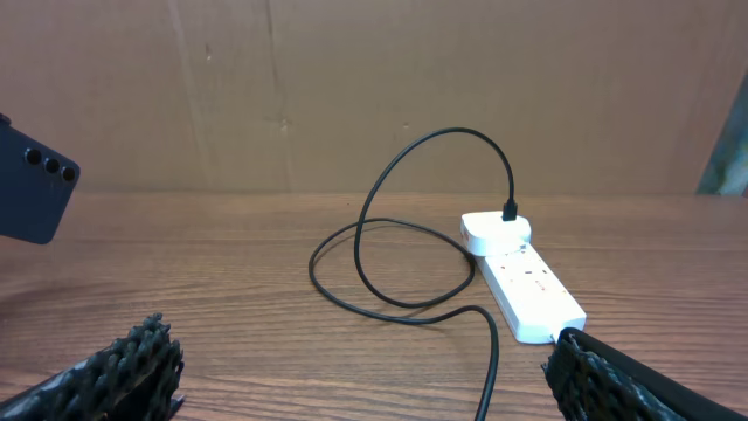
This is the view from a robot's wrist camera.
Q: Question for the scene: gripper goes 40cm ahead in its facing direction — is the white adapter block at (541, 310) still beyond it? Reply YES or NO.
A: NO
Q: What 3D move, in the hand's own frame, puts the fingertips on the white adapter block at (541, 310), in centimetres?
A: The hand-frame displacement from the fingertips to the white adapter block at (541, 310) is 14.8cm right, 14.6cm down and 19.2cm forward.
